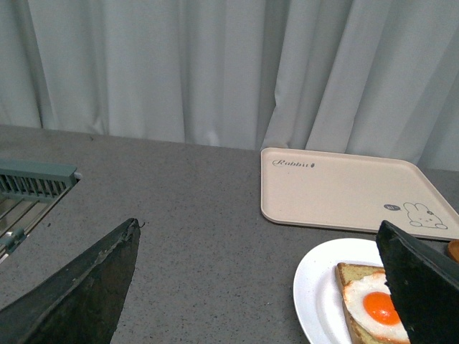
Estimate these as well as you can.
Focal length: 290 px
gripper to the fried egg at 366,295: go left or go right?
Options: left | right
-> right
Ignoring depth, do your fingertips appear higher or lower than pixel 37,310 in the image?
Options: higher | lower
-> higher
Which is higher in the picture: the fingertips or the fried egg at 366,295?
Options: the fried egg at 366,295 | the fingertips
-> the fingertips
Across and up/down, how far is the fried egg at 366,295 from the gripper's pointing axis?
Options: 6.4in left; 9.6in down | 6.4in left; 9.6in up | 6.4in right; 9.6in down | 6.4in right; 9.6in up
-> 6.4in right; 9.6in down
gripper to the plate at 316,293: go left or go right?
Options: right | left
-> right
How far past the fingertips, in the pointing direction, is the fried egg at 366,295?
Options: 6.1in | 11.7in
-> 6.1in
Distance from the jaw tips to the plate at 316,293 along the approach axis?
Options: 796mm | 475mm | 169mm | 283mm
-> 169mm
